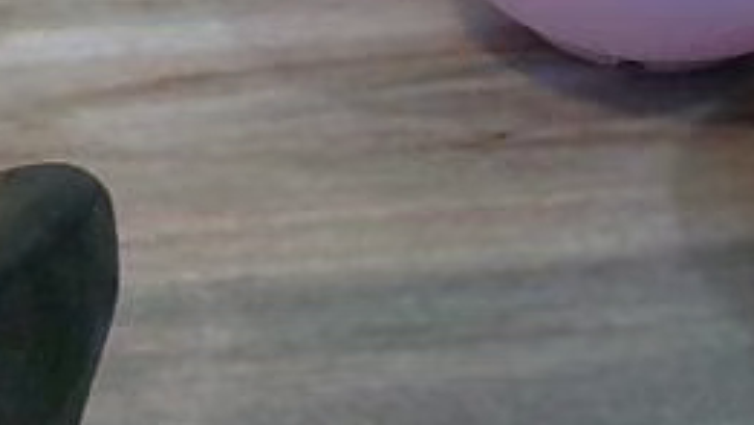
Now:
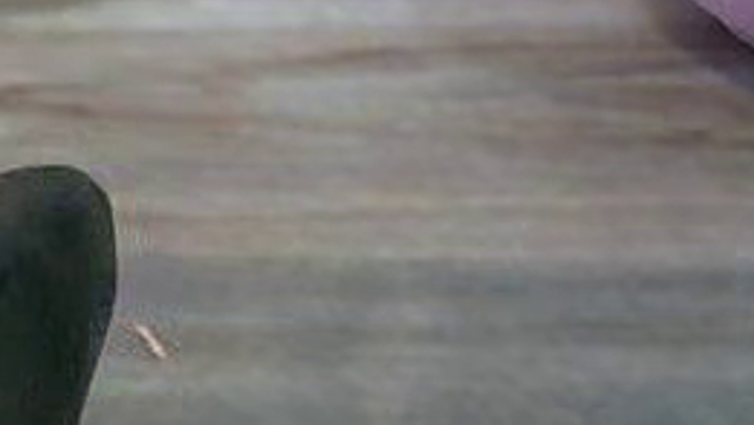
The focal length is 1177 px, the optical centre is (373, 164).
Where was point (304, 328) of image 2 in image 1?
[108, 356]
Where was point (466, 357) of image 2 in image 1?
[266, 371]
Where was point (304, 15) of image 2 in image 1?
[120, 45]
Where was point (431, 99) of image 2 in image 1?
[242, 120]
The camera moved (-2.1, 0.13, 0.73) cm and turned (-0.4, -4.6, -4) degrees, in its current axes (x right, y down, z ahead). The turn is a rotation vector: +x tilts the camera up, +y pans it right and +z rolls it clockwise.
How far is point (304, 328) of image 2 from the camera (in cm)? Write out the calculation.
Match in image 1: (108, 356)
Lens distortion: small
Corrected for the turn = (108, 356) rotated by (0.4, 4.6, 4) degrees = (194, 329)
Disparity in x = 194 - 304 = -110 px
Pixels from centre = 194 - 373 = -179 px
Depth = (focal length * move right - pixels from centre * move ahead) / disparity = (1177 * (-2.1) - (-179) * 0.73) / (-110) = (-2471.7 - (-130.67)) / (-110) = -2341.03 / (-110) = 21.3 cm
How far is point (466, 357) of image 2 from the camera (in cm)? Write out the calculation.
Match in image 1: (266, 371)
Lens distortion: small
Corrected for the turn = (266, 371) rotated by (0.4, 4.6, 4) degrees = (347, 357)
Disparity in x = 347 - 466 = -119 px
Pixels from centre = 347 - 373 = -26 px
Depth = (focal length * move right - pixels from centre * move ahead) / disparity = (1177 * (-2.1) - (-26) * 0.73) / (-119) = (-2471.7 - (-18.98)) / (-119) = -2452.72 / (-119) = 20.6 cm
